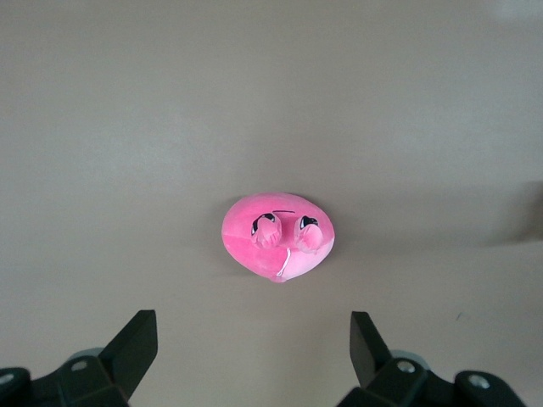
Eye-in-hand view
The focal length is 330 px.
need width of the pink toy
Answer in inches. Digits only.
6.6
